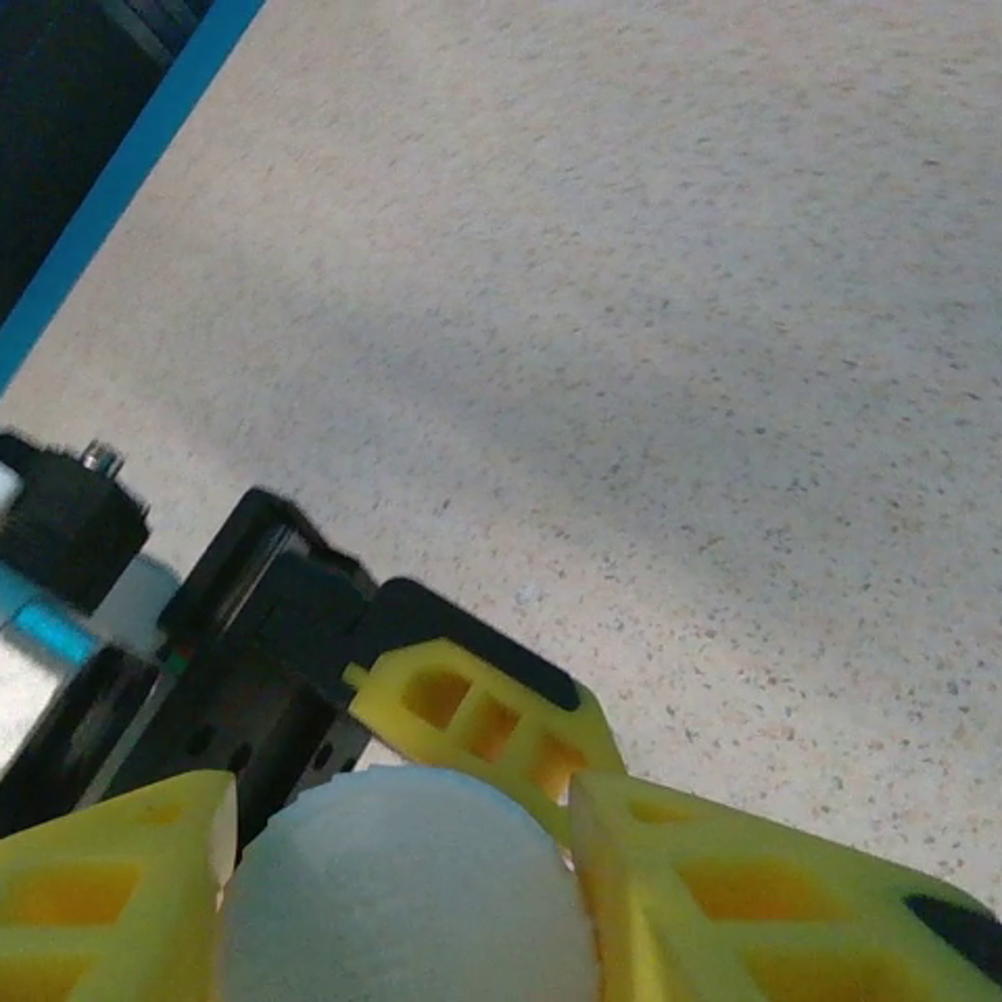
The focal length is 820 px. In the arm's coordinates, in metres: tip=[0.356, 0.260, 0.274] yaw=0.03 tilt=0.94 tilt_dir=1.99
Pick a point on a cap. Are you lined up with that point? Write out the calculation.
Cap: pixel (408, 898)
Where the gripper would land, going straight down: (405, 813)
Gap right in the picture ≈ 0.005 m
Gap up in the picture ≈ -0.009 m
Picture right, in the arm's axes = (cos(yaw), sin(yaw)) = (cos(0.03), sin(0.03)) = (1.000, 0.030)
Picture up, in the arm's axes = (-sin(yaw), cos(yaw)) = (-0.030, 1.000)
Move = gap right × picture right + gap up × picture up = 0.005 × (1.000, 0.030) + (-0.009) × (-0.030, 1.000) = (0.005, -0.009) m
New position = tip + move = (0.356, 0.260) + (0.005, -0.009) = (0.361, 0.251) m
Length of the move = √(0.005² + (-0.009)²) = 0.010 m
Lined up (within 0.02 m)? 0.010 < 0.02, so yes
